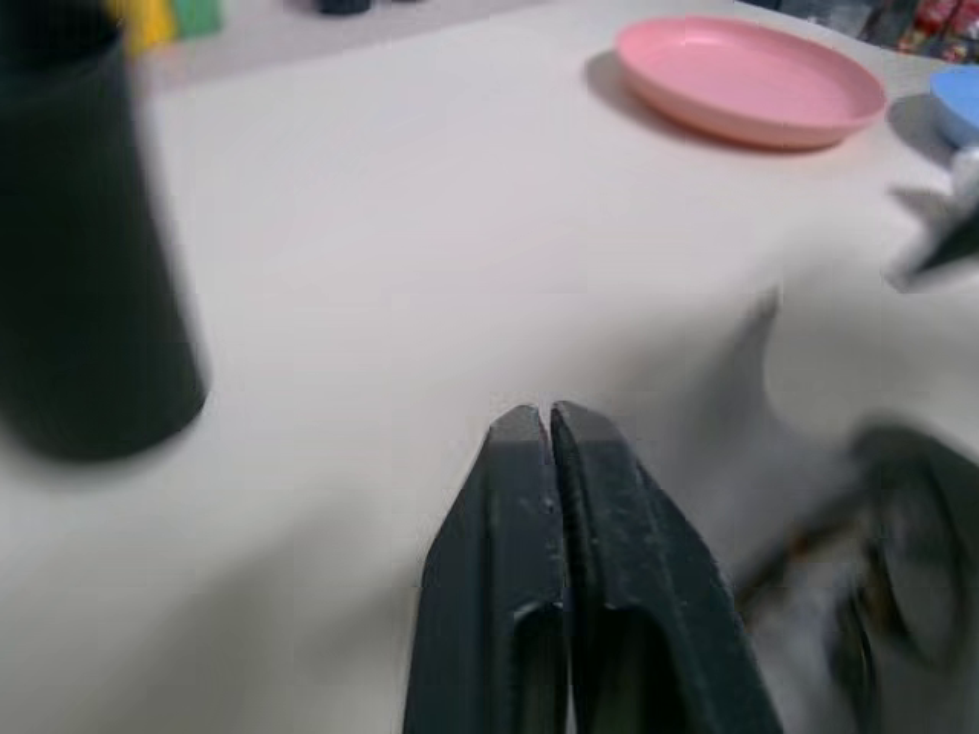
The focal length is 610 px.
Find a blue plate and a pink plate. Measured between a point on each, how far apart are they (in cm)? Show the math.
Blue plate: pixel (953, 121), depth: about 40.0 cm
Pink plate: pixel (756, 61), depth: about 48.0 cm
Difference across the image: about 12.6 cm
Depth difference = 48.0 - 40.0 = 8.0 cm
Total distance = sqrt(difference across the image^2 + depth difference^2) = sqrt(12.6^2 + 8.0^2) = 14.9 cm
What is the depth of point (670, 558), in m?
0.06
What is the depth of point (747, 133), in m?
0.38
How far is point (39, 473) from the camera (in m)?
0.18
